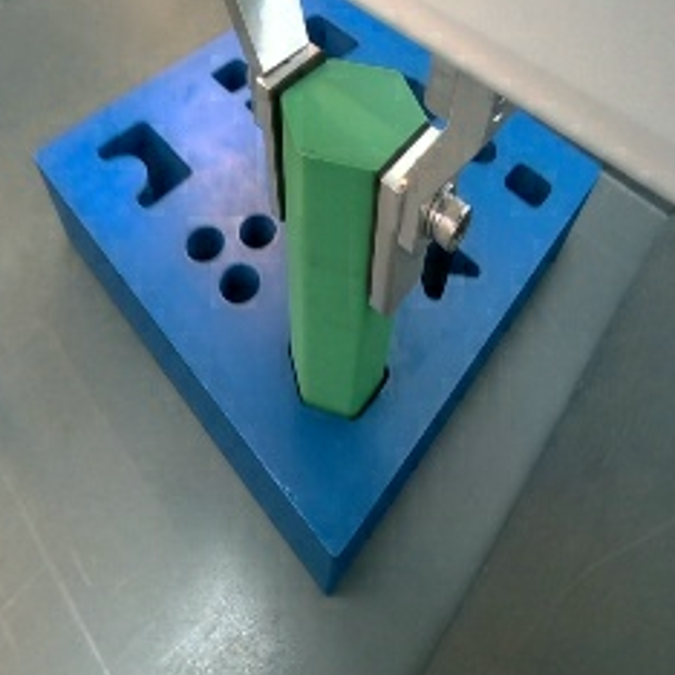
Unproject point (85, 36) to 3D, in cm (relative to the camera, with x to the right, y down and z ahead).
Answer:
(-21.6, -19.4, 37.1)

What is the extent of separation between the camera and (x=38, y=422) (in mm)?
221

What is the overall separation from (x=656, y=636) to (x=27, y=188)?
37.2 centimetres

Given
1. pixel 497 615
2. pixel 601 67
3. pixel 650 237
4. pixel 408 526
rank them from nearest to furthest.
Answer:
pixel 601 67 → pixel 497 615 → pixel 408 526 → pixel 650 237

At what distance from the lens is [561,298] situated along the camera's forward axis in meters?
0.279

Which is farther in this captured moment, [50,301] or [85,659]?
[50,301]

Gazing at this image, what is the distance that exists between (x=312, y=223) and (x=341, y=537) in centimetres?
8.5

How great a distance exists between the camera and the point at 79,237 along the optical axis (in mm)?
238

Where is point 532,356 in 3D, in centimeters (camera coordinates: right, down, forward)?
(11.0, 0.8, 25.9)

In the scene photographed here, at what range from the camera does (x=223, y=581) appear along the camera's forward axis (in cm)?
19.6

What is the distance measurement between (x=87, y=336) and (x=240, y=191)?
0.349 ft

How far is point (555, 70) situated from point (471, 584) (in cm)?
17.8

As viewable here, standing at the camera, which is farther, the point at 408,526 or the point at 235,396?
the point at 408,526

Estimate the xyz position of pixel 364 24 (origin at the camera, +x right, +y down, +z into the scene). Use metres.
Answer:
(0.019, -0.164, 0.312)

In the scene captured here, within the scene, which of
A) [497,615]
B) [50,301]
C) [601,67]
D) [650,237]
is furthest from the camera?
[650,237]

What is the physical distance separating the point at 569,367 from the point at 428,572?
124 mm

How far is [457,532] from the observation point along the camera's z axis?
212 mm

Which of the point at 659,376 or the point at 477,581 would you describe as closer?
the point at 477,581

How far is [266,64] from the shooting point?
12.3 cm

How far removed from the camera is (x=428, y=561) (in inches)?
8.08

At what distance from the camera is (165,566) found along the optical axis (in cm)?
19.6

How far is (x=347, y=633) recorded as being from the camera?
0.190 m

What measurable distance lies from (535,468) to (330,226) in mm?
161
